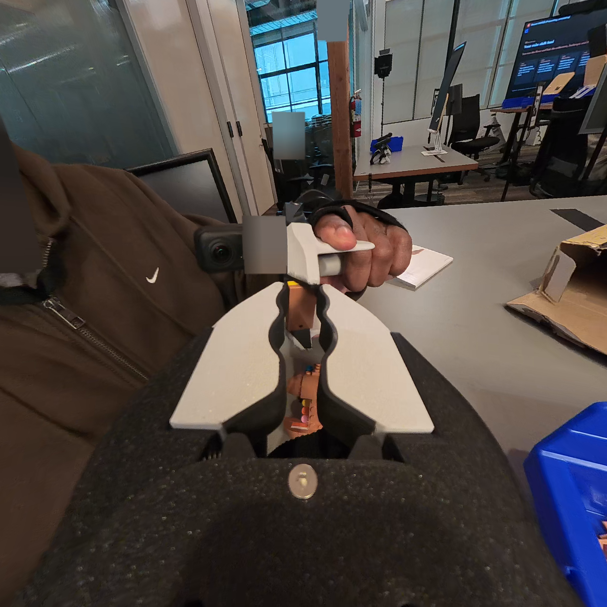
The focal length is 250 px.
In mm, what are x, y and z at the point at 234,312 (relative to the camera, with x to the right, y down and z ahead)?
(-28, 4, 103)

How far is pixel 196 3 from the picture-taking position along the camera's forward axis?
2.274 m

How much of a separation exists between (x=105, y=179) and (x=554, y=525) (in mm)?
525

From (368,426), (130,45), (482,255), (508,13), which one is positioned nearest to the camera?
(368,426)

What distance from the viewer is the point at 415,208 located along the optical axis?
751 millimetres

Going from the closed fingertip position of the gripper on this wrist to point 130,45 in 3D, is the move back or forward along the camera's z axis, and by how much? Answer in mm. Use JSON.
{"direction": "forward", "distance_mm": 1641}

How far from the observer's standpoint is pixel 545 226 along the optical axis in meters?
0.545

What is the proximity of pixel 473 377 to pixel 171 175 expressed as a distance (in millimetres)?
855

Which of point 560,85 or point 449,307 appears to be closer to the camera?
point 449,307

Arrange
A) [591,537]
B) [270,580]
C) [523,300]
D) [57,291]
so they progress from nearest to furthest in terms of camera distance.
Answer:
[270,580] → [591,537] → [57,291] → [523,300]

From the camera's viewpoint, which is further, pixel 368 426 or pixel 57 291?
pixel 57 291

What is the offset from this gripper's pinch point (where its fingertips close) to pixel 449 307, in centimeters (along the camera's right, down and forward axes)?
(21.8, 1.5, 23.6)

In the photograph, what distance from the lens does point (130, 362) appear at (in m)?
0.261

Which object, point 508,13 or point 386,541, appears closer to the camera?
point 386,541

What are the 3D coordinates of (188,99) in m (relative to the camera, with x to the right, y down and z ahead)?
(-1.041, -1.849, 2.307)

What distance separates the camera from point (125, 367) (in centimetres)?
25.5

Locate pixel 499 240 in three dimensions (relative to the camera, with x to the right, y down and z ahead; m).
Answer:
(0.405, -0.131, 0.527)

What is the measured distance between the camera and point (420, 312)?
1.244ft

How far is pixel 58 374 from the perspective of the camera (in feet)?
0.712

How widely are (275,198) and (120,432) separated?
465.9cm

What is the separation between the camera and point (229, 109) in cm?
281.5

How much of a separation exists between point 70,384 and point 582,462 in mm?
387

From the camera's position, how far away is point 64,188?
0.280 m

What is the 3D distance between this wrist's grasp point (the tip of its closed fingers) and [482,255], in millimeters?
493

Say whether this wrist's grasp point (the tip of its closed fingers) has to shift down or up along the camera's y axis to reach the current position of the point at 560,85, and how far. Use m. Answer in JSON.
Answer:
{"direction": "up", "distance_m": 2.619}

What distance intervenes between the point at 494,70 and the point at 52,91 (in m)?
6.480

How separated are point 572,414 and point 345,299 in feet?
0.925
